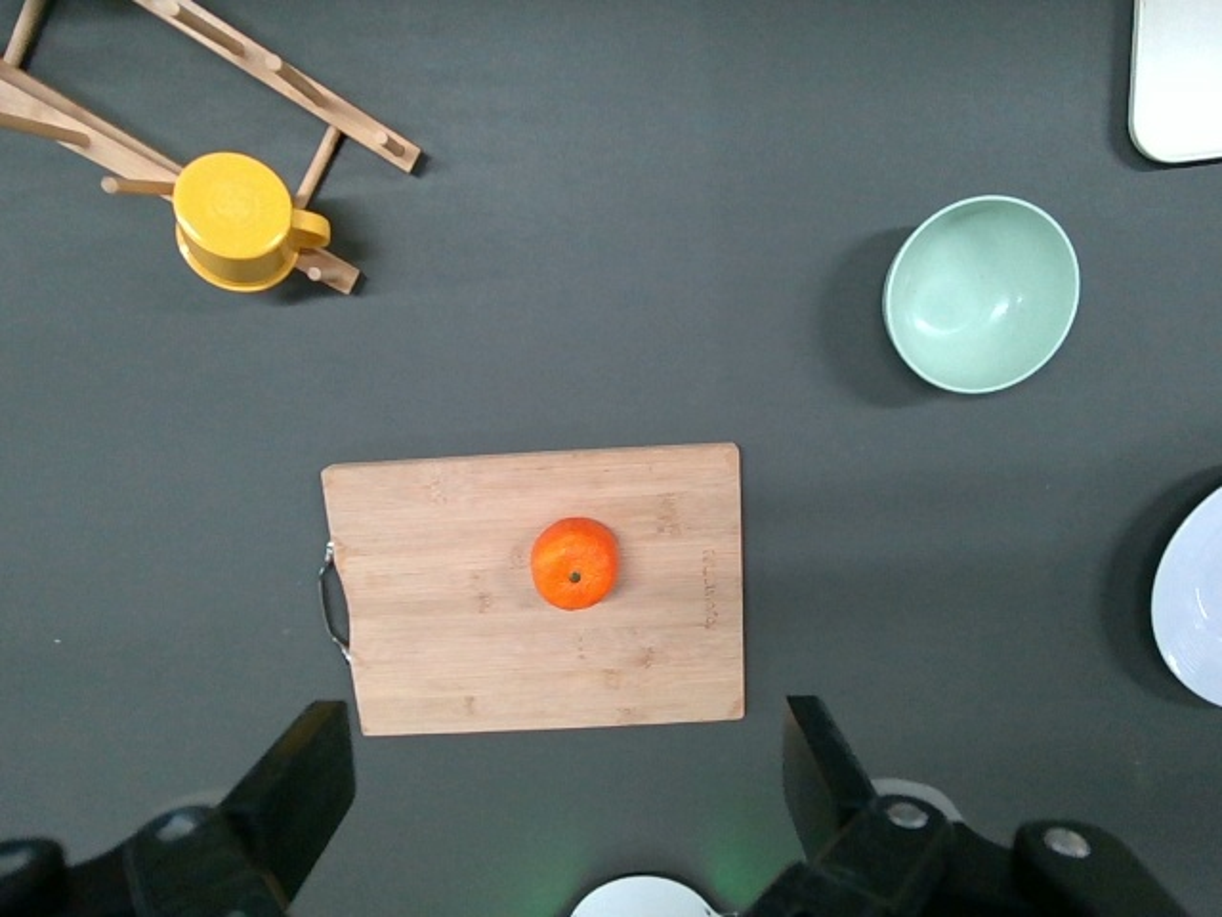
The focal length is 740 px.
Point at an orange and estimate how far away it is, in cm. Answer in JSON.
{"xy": [575, 554], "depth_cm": 54.4}
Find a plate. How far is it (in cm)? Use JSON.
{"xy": [1186, 610], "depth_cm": 60.5}
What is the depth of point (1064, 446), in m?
0.59
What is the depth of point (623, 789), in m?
0.66
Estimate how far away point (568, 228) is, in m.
0.56
